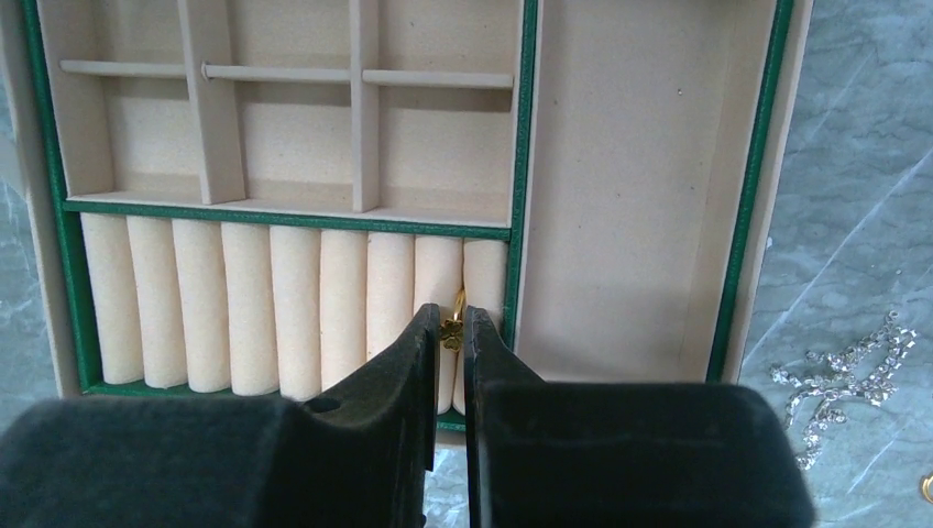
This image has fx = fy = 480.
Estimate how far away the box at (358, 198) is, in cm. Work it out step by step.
Actual span ≈ 22.3 cm
Endpoints: (26, 198), (774, 198)
Span in the image = 774 - 26 = 748 px
Distance from the camera = focal length * actual span / span in the image = 480 * 22.3 / 748 = 14.3 cm
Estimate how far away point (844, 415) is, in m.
0.202
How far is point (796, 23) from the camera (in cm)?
12.1
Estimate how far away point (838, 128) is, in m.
0.181
